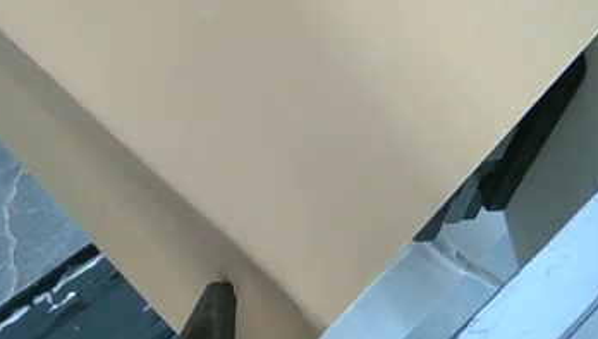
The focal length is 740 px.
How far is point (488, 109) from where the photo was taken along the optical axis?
0.376ft

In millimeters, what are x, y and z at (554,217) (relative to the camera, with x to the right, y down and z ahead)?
(42, 8, 127)

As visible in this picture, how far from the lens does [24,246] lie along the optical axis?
0.33m

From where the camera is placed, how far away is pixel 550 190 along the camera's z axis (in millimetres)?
130

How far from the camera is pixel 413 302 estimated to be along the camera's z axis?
0.18 meters

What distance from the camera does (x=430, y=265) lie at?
0.606 ft

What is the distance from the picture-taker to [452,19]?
0.11 m

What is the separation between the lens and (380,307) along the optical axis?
7.08 inches

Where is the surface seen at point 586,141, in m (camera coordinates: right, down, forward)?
(0.044, -0.004, 0.119)

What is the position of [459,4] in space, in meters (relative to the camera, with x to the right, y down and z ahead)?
(0.024, -0.024, 0.114)

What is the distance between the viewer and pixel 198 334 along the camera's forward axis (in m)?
0.11

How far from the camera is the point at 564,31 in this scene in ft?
0.37
